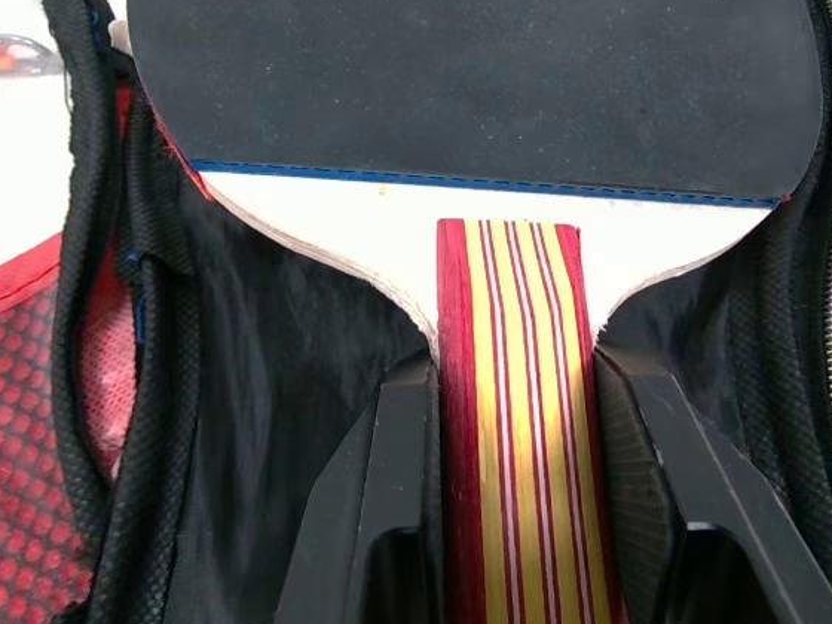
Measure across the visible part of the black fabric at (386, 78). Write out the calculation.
Physical span ≈ 14.7 cm
Edges: (143, 78), (819, 78)
Apparent span = 819 − 143 = 676 px
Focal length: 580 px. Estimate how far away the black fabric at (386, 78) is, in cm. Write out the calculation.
Distance = focal length × physical span ÷ apparent span = 580 × 14.7 ÷ 676 = 12.6 cm
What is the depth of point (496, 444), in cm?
8.0
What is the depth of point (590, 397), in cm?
8.7
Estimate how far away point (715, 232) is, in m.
0.113
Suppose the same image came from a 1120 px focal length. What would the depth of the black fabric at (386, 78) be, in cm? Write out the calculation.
Distance = focal length × physical span ÷ apparent span = 1120 × 14.7 ÷ 676 = 24.4 cm
